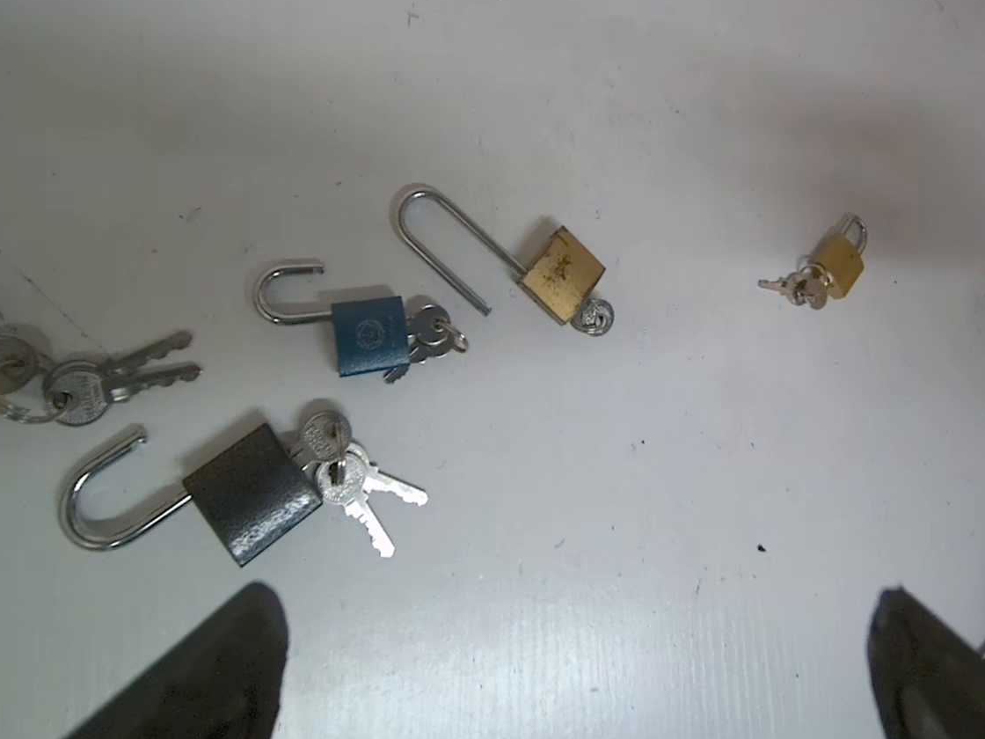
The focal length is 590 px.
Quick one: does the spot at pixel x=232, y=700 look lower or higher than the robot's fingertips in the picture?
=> Lower
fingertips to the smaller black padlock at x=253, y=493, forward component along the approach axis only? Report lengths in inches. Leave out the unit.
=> 3.1
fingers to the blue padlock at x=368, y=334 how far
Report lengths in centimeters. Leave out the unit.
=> 14.0
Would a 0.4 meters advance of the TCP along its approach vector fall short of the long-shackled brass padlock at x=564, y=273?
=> Nope
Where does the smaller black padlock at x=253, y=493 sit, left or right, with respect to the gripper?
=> left
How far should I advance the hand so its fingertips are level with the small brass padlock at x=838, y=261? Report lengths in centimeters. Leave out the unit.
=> 22.2
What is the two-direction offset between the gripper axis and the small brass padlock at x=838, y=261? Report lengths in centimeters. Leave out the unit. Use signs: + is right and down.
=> (14.2, 4.1)
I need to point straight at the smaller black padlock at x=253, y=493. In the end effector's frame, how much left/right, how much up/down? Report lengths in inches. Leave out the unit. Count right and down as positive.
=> (-4.0, 1.9)
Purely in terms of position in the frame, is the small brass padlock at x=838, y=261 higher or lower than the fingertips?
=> Higher
